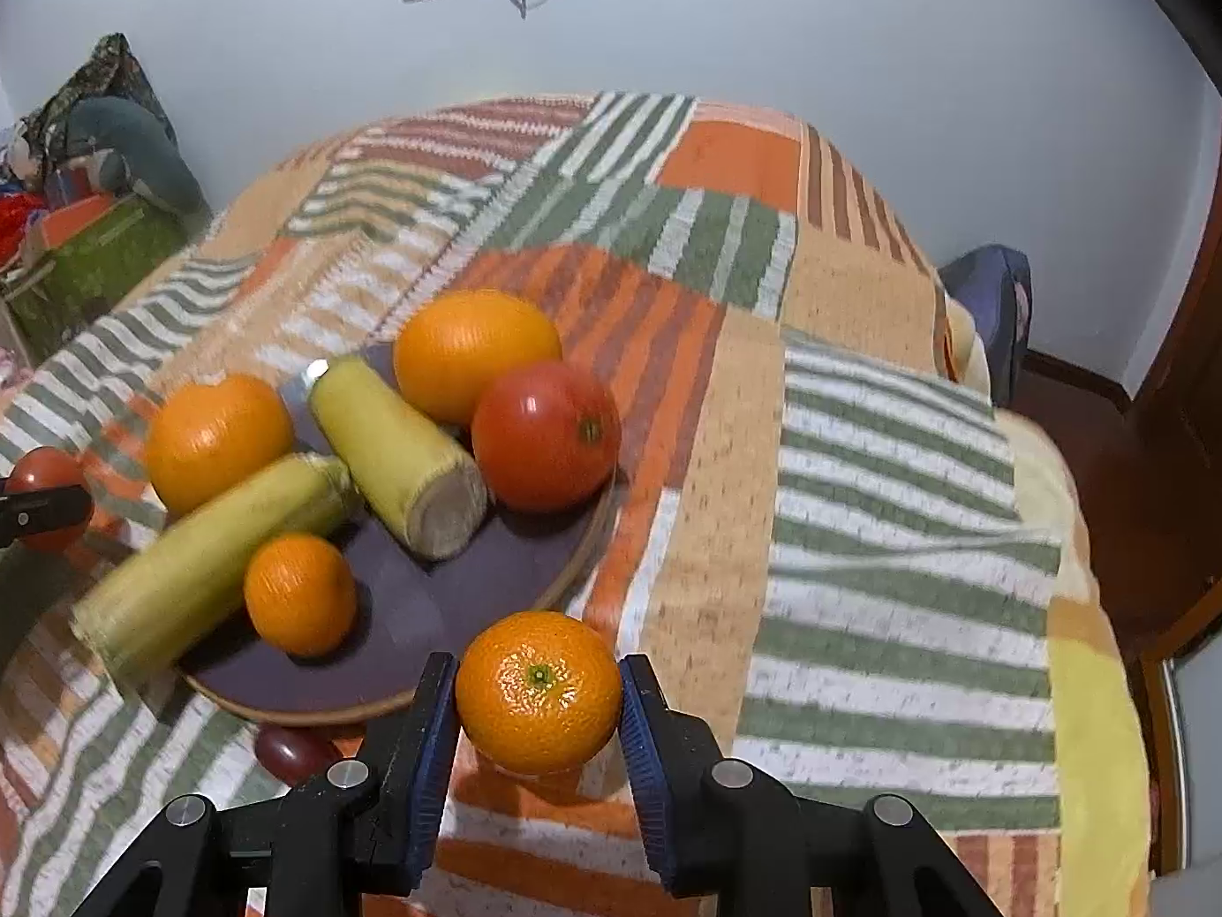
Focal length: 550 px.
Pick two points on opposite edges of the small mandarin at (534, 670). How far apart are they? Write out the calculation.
Actual span ≈ 3.4 cm
Edges: (522, 612), (556, 773)
Span in pixels = √((556 − 522)² + (773 − 612)²) = 165 px
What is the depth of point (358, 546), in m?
0.194
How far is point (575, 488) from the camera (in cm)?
16.1
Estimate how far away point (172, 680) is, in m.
0.162
